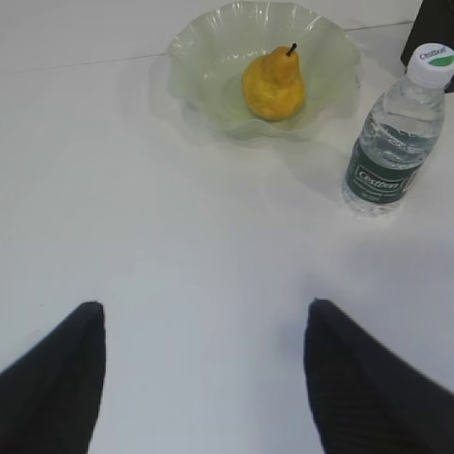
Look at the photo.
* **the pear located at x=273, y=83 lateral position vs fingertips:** Right by 7.8 cm.
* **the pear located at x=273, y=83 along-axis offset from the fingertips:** 41.1 cm.
